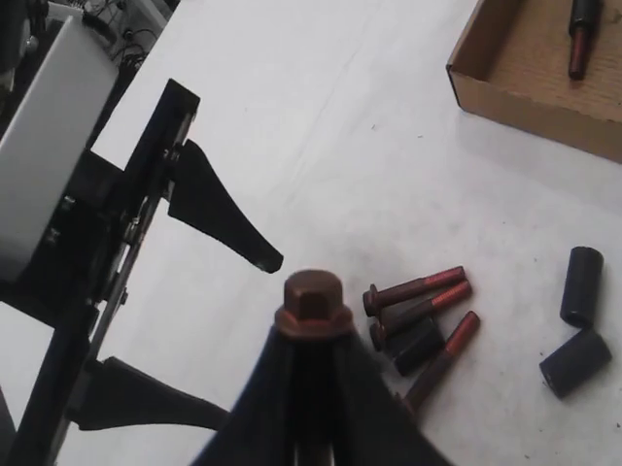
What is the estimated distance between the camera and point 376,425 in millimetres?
80

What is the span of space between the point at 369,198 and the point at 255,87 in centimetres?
21.6

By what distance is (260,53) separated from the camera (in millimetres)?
540

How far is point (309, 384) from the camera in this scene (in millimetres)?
105

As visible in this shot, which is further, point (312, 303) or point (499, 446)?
point (499, 446)

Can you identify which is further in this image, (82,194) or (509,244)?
(509,244)

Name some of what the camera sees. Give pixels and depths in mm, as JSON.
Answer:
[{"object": "bolt", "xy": [311, 301], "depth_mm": 106}]

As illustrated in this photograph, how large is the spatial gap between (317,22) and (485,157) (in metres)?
0.272

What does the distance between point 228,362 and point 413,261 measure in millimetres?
157

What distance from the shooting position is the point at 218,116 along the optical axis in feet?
1.700

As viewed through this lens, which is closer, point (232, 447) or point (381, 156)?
point (232, 447)

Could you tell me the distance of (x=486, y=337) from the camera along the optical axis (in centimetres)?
28.4

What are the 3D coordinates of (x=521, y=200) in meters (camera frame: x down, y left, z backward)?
(-0.006, -0.129, -0.315)

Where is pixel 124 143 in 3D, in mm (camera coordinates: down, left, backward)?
(-81, 240, -577)

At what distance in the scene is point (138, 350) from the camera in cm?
40.7

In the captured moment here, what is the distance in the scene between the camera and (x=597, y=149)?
295mm

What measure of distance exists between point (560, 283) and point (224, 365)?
237mm

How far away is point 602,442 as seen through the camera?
234 millimetres
